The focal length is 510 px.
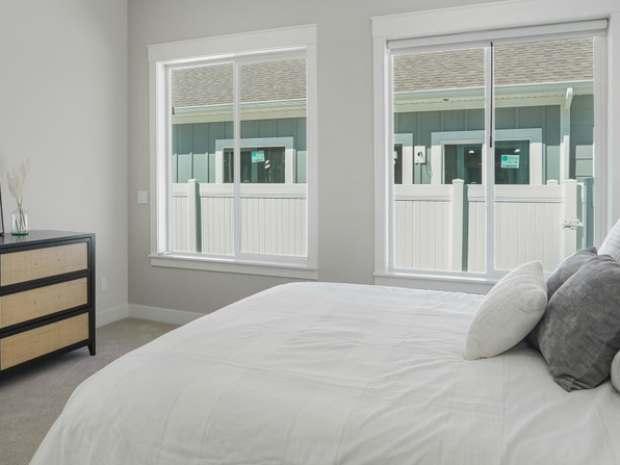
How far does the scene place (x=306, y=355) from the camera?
1.50 m

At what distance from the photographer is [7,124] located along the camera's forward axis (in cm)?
322

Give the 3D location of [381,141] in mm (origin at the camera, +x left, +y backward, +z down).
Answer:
(-491, -3597, -650)

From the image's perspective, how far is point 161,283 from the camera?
4.32 m

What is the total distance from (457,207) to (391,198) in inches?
17.5

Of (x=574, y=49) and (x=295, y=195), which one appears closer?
(x=574, y=49)

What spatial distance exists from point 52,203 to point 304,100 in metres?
2.07

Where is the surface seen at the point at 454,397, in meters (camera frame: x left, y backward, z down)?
(-0.33, -1.26, 0.38)

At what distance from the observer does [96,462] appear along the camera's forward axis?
4.15 feet

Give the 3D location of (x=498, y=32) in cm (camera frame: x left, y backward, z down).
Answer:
(-123, -337, -133)

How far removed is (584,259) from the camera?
181cm

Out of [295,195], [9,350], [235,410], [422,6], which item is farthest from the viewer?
[295,195]

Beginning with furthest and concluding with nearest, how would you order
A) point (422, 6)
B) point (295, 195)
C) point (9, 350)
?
point (295, 195), point (422, 6), point (9, 350)

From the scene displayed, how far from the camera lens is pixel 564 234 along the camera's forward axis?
11.3 ft

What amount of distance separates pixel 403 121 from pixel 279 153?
100cm

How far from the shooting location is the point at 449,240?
3.66 m

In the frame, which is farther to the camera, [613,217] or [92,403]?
[613,217]

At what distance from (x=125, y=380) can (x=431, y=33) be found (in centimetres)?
301

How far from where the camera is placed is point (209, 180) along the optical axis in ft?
14.1

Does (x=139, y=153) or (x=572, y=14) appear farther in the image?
(x=139, y=153)

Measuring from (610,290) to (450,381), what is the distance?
47 cm

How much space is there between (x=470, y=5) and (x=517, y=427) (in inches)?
116

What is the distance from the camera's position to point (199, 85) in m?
4.24
